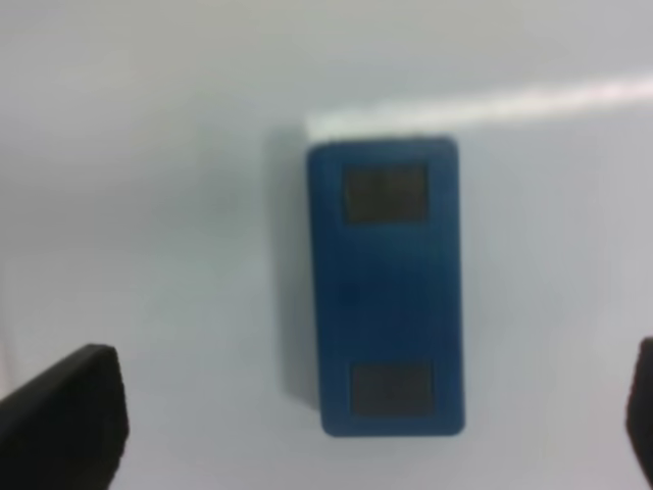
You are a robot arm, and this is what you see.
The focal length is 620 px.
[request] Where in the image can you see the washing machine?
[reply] can't see any washing machine
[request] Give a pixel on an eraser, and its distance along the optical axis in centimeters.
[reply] (386, 285), 20.6 cm
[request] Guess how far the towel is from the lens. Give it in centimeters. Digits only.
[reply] towel not visible
